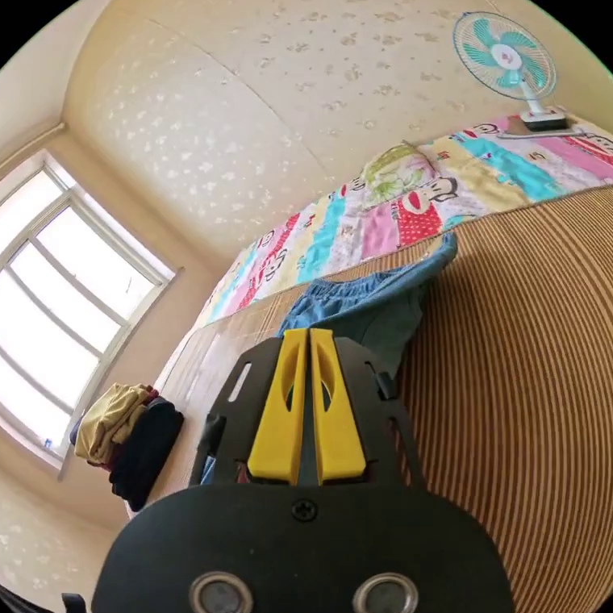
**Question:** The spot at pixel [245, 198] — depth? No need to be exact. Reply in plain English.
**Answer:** In this image, the depth of the spot at pixel [245, 198] is roughly 1.5m.

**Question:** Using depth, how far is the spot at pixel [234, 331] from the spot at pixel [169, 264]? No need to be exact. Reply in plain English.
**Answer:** The distance from the spot at pixel [234, 331] to the spot at pixel [169, 264] is 1.5m.

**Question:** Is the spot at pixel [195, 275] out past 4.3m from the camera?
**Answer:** Nope

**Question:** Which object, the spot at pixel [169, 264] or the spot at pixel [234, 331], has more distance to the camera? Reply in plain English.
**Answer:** Comparing the spot at pixel [234, 331] and the spot at pixel [169, 264], the more distant object is the spot at pixel [169, 264].

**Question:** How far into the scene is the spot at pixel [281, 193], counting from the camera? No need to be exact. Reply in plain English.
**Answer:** The photo places the spot at pixel [281, 193] at a depth of 1.4m.

